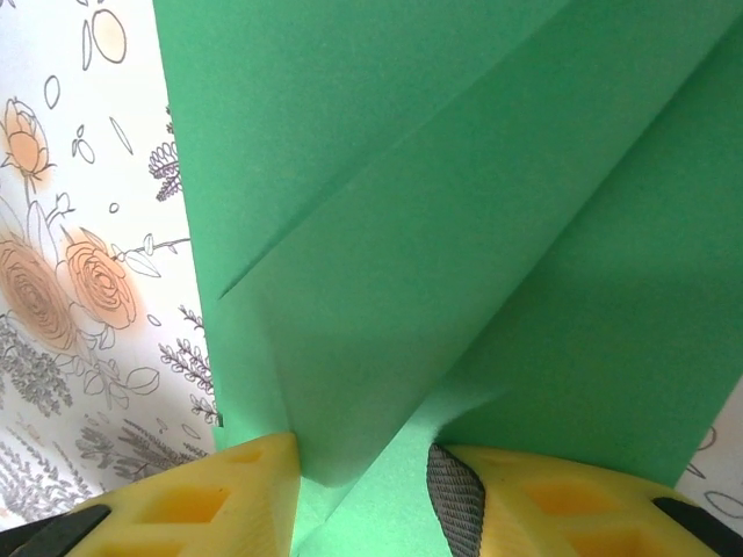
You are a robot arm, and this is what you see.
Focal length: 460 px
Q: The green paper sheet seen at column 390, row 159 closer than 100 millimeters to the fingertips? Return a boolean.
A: True
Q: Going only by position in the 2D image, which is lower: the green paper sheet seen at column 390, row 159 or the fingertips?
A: The fingertips
